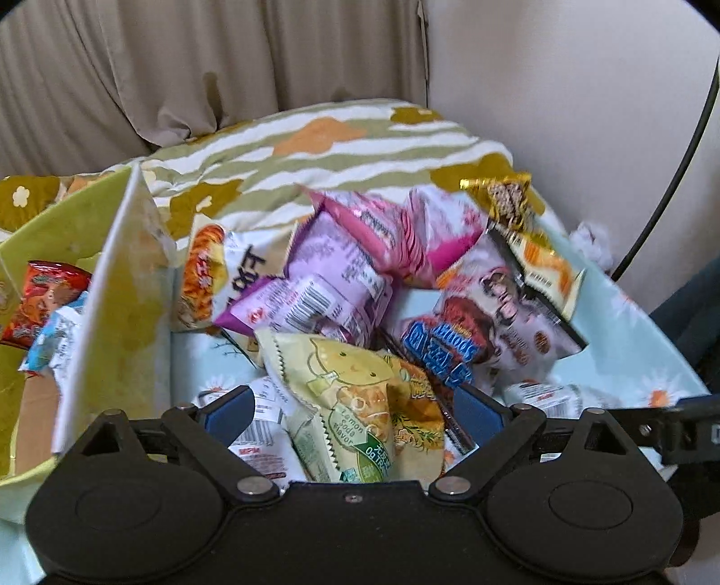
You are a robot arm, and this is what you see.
Query: How much distance lies between the yellow packet at (355, 405) and the green box at (121, 288), point to point in mm? Leave out the unit.
Result: 172
Query: What's the range from the camera to the green box at (121, 288) in mm? Leave out the unit.
Result: 186
Query: What's the depth of point (434, 130) in this frame in mm? Leave out the unit.
Result: 912
